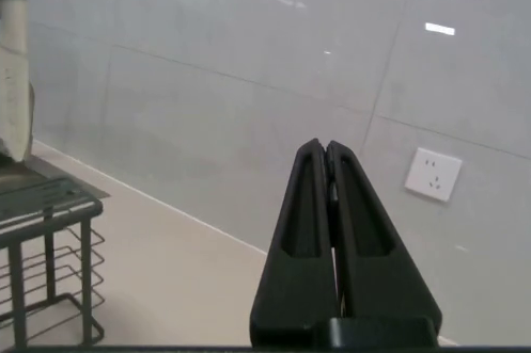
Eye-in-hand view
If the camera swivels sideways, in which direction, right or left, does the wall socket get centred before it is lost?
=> right
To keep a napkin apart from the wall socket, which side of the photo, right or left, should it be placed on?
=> left
